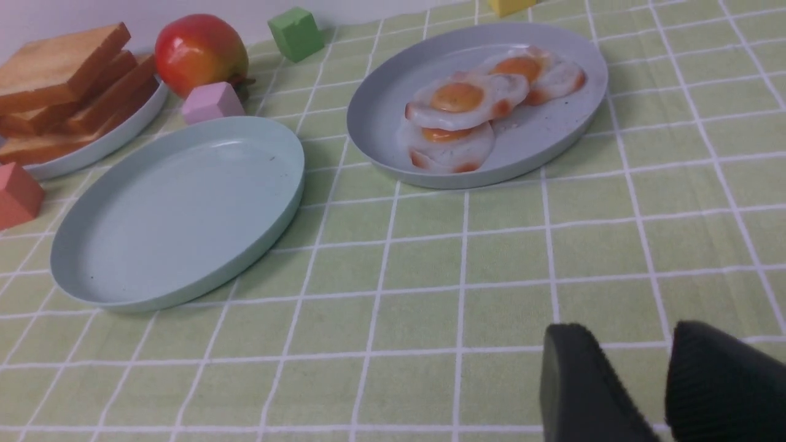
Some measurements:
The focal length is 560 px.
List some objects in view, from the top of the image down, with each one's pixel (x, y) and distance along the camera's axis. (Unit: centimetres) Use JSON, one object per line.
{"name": "green cube", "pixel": [296, 35], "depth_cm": 53.7}
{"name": "red toy apple", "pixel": [191, 51], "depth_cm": 47.1}
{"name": "toast slice", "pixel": [43, 73], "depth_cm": 49.3}
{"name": "toy fried egg", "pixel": [551, 76], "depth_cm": 40.6}
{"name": "pink cube", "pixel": [215, 100], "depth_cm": 45.4}
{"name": "toy fried egg", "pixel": [459, 101], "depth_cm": 38.7}
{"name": "gray plate", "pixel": [375, 110], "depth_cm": 44.2}
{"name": "toast slice", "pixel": [96, 112], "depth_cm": 50.5}
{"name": "toast slice", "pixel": [37, 122], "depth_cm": 48.1}
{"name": "white plate", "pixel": [116, 139], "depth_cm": 50.0}
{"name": "toast slice", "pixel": [24, 151], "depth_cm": 51.9}
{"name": "toy fried egg", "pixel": [435, 151], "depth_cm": 38.1}
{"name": "red cube", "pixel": [21, 197], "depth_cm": 45.8}
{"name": "light green plate", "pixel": [186, 212], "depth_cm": 41.3}

